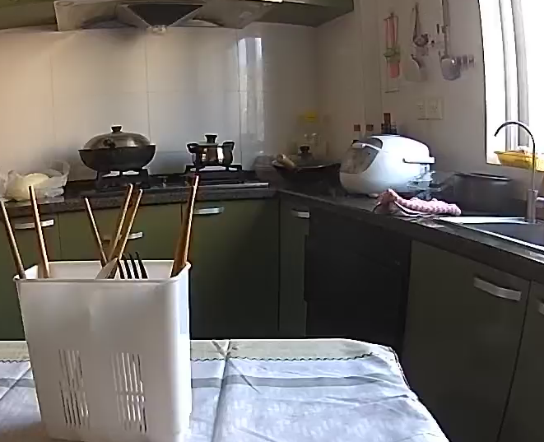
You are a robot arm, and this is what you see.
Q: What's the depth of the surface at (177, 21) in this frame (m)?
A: 2.14 m, roughly.
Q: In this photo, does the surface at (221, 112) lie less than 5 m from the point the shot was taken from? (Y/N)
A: Y
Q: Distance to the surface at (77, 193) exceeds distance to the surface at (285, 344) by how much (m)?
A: 1.31 m, approximately.
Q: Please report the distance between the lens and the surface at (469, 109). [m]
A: 1.76 m.
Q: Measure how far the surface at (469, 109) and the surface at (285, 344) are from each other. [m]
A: That's roughly 1.45 m.
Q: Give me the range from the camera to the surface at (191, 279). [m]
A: It's roughly 1.98 m from the lens.
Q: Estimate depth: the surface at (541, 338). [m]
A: About 0.83 m from the camera.
